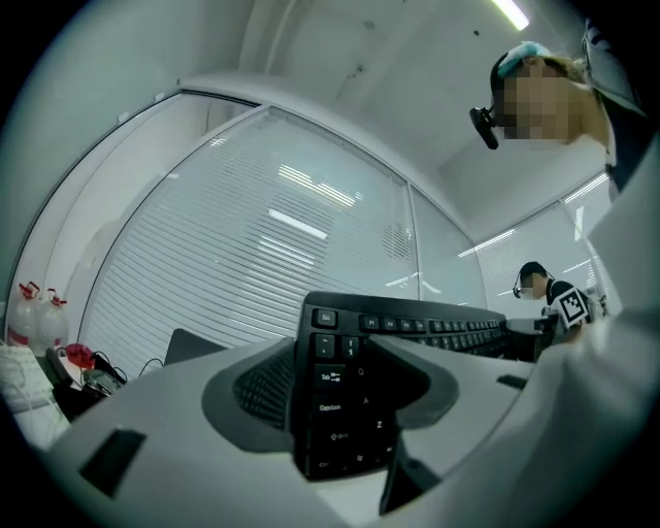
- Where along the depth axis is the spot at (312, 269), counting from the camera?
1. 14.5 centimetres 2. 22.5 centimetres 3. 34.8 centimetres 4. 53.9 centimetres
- 4.
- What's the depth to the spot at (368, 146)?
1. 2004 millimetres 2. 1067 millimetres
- 2.
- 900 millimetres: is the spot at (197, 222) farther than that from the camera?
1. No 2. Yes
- 1.
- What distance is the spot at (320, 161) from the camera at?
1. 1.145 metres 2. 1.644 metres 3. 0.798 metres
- 3.
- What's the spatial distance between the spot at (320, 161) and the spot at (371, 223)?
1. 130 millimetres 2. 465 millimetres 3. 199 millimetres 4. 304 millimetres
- 2.
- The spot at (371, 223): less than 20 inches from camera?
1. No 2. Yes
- 1.
